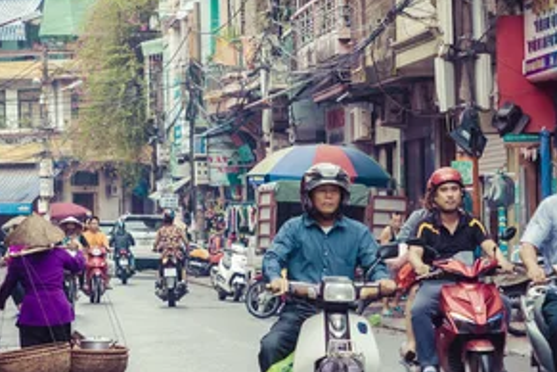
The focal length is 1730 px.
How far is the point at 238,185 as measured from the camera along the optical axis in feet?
181

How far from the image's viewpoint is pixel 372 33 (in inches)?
1258

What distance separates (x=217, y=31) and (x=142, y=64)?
15777 millimetres

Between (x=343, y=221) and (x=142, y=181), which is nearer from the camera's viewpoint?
(x=343, y=221)

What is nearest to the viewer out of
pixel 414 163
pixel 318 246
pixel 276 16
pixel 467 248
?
pixel 318 246

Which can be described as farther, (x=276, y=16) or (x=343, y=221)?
(x=276, y=16)

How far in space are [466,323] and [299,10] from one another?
28.1m

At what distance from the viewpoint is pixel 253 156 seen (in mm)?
52628

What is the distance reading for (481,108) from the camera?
2689 cm

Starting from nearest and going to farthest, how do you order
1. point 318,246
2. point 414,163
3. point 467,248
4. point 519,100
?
1. point 318,246
2. point 467,248
3. point 519,100
4. point 414,163

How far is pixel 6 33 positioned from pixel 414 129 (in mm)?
45408

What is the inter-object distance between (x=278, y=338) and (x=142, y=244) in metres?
40.3

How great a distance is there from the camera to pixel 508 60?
84.3 feet

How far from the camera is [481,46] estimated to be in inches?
1053

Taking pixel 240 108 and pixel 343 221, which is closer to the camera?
pixel 343 221

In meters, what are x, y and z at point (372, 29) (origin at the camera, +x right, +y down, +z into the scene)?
(1.79, -2.99, 33.26)

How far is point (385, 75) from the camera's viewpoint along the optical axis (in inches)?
1279

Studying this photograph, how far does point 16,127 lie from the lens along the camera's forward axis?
79.6 m

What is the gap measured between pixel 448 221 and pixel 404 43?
1826 cm

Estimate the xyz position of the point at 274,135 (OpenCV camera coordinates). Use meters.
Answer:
(-0.11, -1.39, 47.43)

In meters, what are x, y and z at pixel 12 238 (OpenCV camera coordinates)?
(-2.00, 0.39, 12.95)

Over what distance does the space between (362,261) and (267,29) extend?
35022 millimetres

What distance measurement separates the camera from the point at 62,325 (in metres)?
12.9
